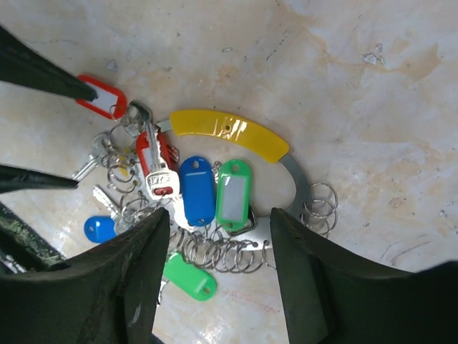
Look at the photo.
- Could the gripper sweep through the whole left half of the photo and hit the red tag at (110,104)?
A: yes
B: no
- A: yes
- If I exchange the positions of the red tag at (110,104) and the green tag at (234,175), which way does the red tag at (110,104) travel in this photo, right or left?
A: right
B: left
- A: right
